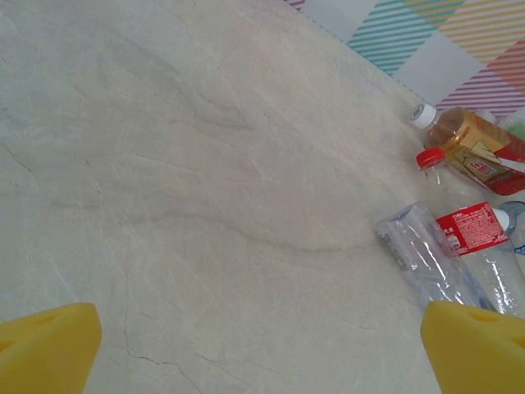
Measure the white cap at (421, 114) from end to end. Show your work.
Actual size ≈ 3.0 cm
Opposite edges: (413, 109), (432, 122)
Apparent size = √((432 − 413)² + (122 − 109)²) = 23 px
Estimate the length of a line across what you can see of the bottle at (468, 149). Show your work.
Actual size ≈ 6.8 cm
Opposite edges: (457, 169), (486, 121)
Apparent size = √((486 − 457)² + (169 − 121)²) = 56 px
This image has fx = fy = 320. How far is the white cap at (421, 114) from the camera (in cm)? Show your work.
Distance = focal length × actual size ÷ apparent size = 320 × 3.0 ÷ 23 = 41.7 cm
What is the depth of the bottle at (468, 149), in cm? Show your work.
Distance = focal length × actual size ÷ apparent size = 320 × 6.8 ÷ 56 = 38.9 cm
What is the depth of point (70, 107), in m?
0.281
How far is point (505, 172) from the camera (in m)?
0.415
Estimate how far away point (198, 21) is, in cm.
38.1
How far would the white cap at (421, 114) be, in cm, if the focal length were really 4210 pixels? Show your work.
Distance = focal length × actual size ÷ apparent size = 4210 × 3.0 ÷ 23 = 549.1 cm
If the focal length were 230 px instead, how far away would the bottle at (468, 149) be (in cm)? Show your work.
Distance = focal length × actual size ÷ apparent size = 230 × 6.8 ÷ 56 = 27.9 cm
